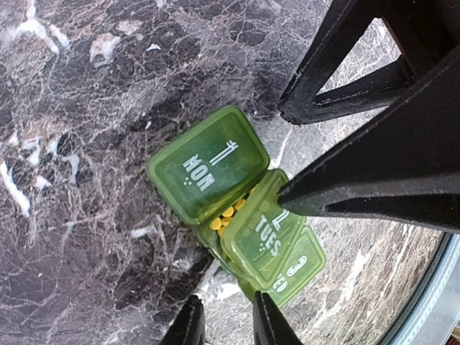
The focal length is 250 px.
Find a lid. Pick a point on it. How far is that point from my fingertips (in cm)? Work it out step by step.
Where the fingertips would meet: pixel (229, 304), depth ≈ 9.2 cm
Lid: pixel (218, 159), depth ≈ 8.4 cm
Forward = object depth - fingertip depth = 8.4 - 9.2 = -0.8 cm
Right of the fingertips ≈ -0.4 cm
Down from the fingertips ≈ -5.9 cm
Total distance = √(forward² + right² + down²) = √((-0.8)² + (-0.4)² + (-5.9)²) = 6.0 cm
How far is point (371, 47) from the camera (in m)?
0.15
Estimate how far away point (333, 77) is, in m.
0.13
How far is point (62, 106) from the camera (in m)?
0.09
